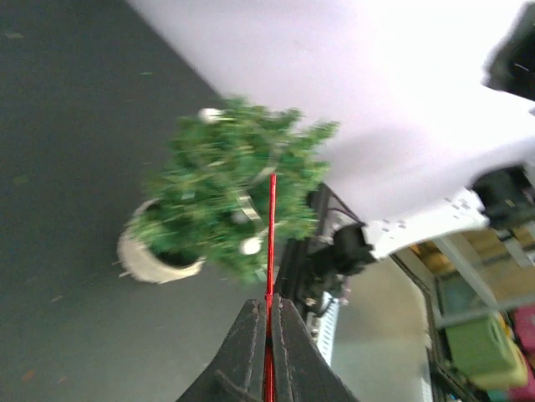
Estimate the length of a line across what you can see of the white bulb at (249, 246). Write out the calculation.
True size ≈ 2.0 cm
Edges: (240, 246), (261, 246)
Size in the image = 261 − 240 = 21 px
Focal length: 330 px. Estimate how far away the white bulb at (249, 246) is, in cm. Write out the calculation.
Depth = focal length × true size ÷ size in the image = 330 × 2.0 ÷ 21 = 31.4 cm
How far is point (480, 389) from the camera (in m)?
2.72
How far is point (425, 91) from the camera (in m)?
0.72
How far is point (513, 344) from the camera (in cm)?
269.9
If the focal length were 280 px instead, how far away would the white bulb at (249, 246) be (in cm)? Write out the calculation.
Depth = focal length × true size ÷ size in the image = 280 × 2.0 ÷ 21 = 26.7 cm
